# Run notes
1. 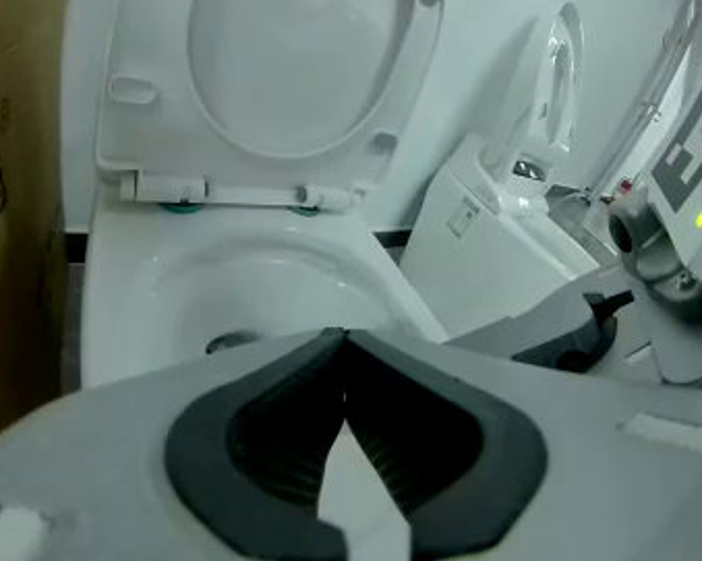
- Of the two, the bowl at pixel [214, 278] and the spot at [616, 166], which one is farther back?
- the spot at [616, 166]
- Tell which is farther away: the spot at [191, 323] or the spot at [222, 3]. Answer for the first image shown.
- the spot at [191, 323]
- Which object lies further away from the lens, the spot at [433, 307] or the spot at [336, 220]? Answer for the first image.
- the spot at [433, 307]
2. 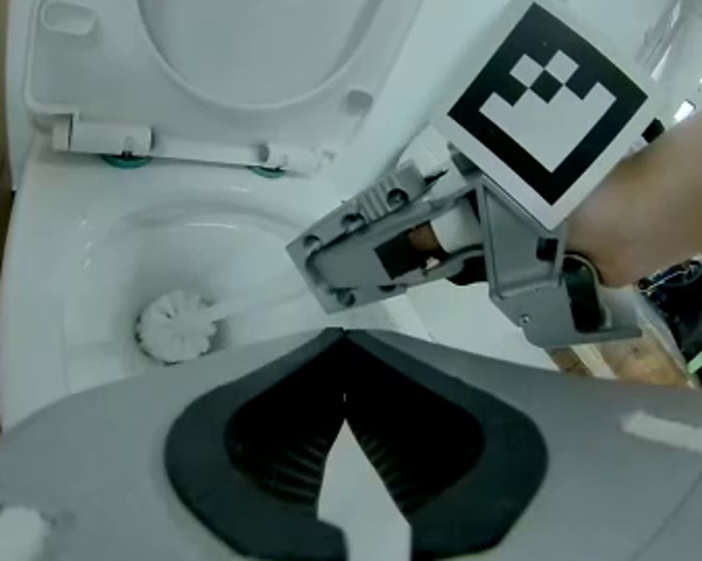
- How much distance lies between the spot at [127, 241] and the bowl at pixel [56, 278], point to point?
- roughly 4.7 in
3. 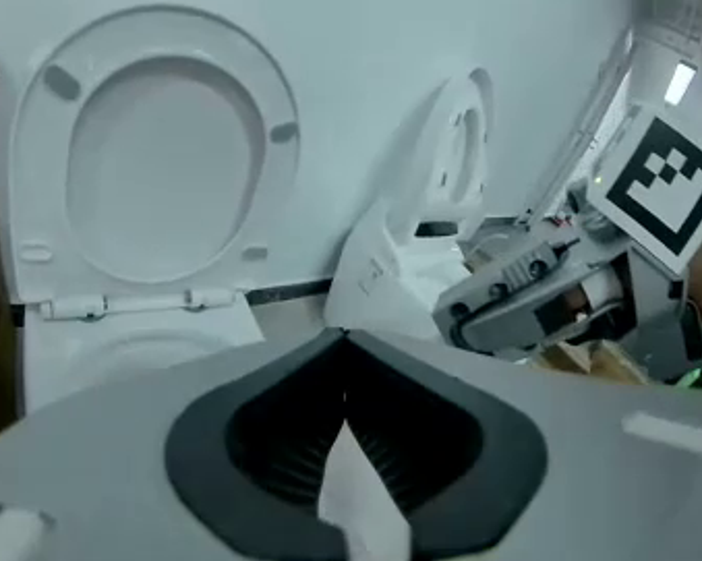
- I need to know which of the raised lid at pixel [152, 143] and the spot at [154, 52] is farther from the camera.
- the raised lid at pixel [152, 143]
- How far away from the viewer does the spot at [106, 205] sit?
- roughly 12.2 in
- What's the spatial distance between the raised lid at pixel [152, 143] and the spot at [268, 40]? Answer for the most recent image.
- roughly 13.3 in
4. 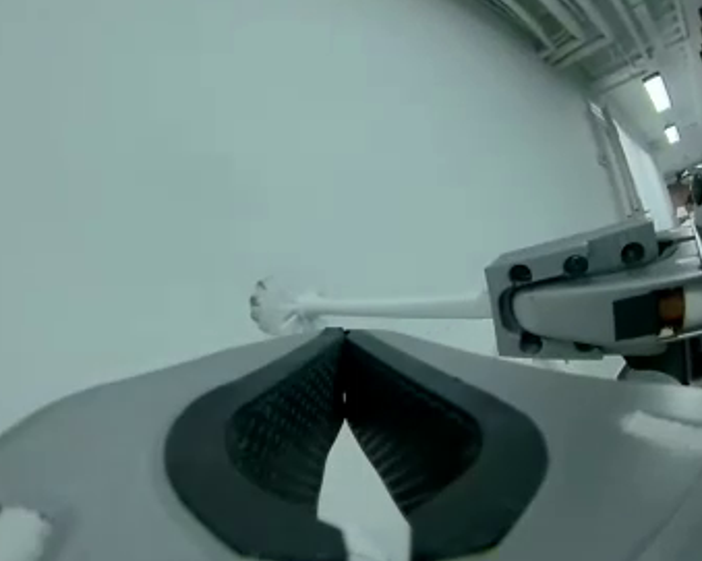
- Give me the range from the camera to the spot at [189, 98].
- roughly 20.1 in
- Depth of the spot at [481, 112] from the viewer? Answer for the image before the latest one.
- roughly 33.4 in
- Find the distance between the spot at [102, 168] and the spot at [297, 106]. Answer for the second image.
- roughly 8.2 in
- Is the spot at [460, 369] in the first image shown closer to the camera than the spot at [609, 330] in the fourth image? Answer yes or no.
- yes
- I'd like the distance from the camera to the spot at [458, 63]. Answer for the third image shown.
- roughly 30.6 in
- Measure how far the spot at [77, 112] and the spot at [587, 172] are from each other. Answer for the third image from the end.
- roughly 13.0 in
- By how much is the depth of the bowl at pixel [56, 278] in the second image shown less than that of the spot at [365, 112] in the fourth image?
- 22.2 in
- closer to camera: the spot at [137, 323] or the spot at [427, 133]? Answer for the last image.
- the spot at [137, 323]
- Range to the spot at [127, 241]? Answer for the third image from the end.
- roughly 11.4 in
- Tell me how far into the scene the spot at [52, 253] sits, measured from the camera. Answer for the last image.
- roughly 15.8 in
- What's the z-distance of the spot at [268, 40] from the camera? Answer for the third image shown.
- roughly 17.6 in
